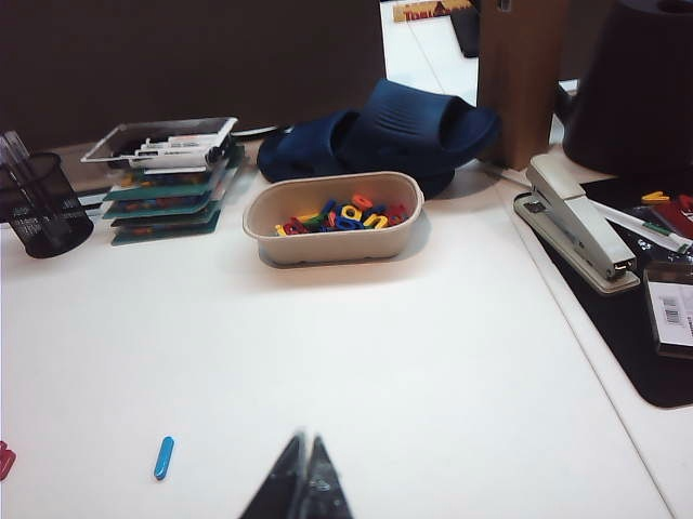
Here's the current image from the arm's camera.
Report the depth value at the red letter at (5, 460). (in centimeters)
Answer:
38.5
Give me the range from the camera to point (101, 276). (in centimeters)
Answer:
56.3
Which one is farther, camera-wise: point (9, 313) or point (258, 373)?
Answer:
point (9, 313)
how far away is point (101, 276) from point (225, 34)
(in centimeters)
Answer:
36.2
